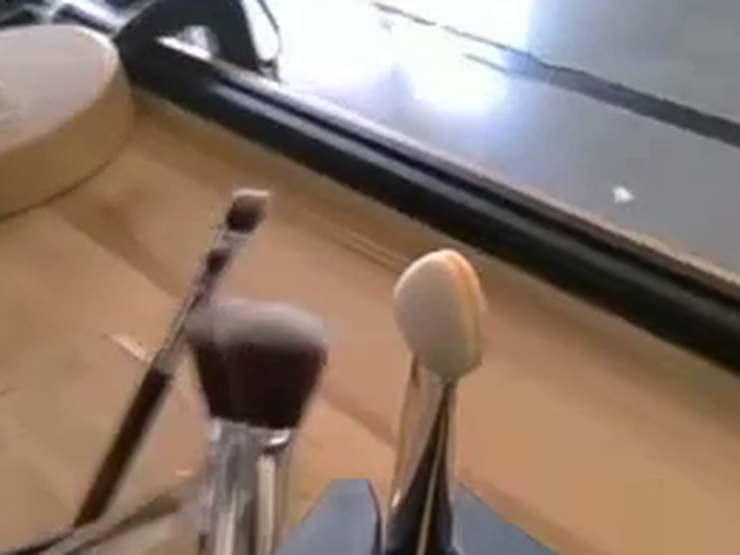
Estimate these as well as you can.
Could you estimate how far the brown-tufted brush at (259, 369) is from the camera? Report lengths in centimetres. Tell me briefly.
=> In this image, the depth of the brown-tufted brush at (259, 369) is roughly 18.6 centimetres.
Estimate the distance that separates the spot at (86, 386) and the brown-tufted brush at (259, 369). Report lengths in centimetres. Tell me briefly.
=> Straight-line distance, the spot at (86, 386) to the brown-tufted brush at (259, 369): 18.2 centimetres.
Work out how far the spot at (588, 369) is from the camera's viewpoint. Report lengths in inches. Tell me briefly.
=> From where the picture was taken, the spot at (588, 369) is about 12.8 inches away.
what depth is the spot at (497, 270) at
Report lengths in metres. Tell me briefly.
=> Looking through the camera, the spot at (497, 270) is about 0.369 metres away.
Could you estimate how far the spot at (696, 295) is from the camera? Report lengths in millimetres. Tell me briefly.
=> The spot at (696, 295) appears at a camera distance of 329 millimetres.
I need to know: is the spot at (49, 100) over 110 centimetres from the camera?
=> No
